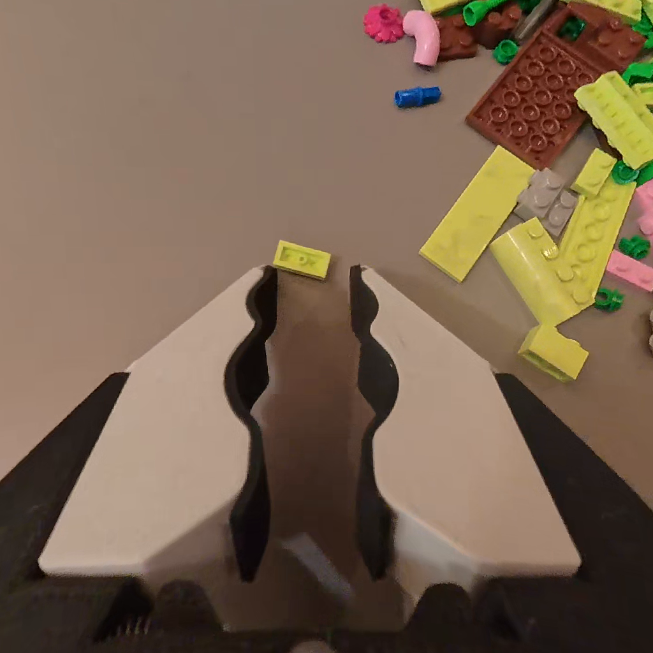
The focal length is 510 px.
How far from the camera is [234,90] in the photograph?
170 millimetres

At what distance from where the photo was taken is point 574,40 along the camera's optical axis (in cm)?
18.5

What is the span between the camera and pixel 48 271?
150 mm

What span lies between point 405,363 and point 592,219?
0.361 feet

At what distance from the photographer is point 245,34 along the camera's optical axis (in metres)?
0.18

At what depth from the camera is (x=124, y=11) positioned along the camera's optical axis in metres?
0.17

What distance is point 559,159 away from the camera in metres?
0.18

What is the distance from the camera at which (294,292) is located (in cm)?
15.6

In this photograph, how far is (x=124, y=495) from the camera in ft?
0.24

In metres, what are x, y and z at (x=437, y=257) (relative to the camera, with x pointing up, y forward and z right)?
(0.022, 0.160, 0.034)

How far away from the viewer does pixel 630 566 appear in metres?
0.07

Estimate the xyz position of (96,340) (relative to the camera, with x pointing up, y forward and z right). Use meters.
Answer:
(-0.004, 0.147, -0.067)

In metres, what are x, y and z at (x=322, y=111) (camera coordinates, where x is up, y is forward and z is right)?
(0.072, 0.171, -0.002)
